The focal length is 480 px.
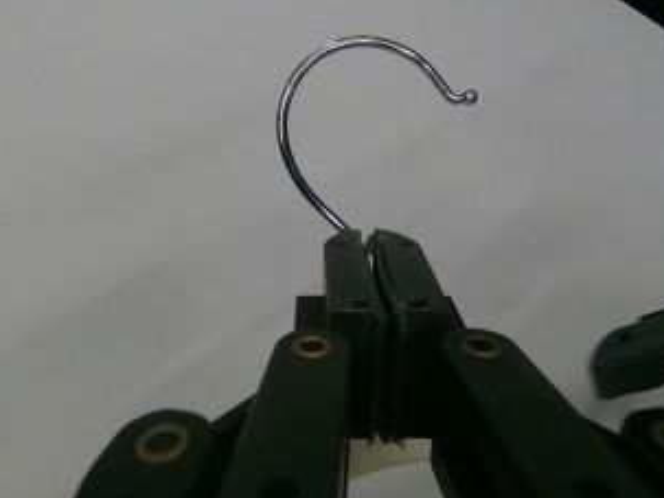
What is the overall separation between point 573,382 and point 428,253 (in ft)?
0.246

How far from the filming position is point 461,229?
0.712ft

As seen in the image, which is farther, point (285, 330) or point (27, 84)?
point (27, 84)

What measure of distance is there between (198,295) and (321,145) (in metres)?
0.095

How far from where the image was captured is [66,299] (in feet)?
0.545

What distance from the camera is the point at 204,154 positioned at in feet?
0.695

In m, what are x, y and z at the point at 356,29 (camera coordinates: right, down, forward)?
(0.014, -0.131, 0.282)

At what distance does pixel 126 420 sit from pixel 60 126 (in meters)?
0.134

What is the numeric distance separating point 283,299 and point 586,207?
0.161m

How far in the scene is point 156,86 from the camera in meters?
0.228

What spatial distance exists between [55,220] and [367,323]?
154 millimetres

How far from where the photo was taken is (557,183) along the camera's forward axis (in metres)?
0.245

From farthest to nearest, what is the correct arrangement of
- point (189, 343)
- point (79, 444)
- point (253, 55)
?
1. point (253, 55)
2. point (189, 343)
3. point (79, 444)

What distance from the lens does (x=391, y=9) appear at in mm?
299

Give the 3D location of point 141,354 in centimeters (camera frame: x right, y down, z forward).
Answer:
(-6.6, 3.6, 16.1)

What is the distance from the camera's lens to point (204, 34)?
0.836 ft

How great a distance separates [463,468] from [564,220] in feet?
0.632

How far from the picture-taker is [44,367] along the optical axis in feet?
0.502

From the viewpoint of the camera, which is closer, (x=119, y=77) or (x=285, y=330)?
(x=285, y=330)

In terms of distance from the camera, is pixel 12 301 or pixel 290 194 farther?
pixel 290 194

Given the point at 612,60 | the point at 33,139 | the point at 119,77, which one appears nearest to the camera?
the point at 33,139

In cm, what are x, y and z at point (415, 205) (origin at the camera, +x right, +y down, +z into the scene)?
(3.8, -2.0, 22.0)

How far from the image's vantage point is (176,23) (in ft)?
0.838
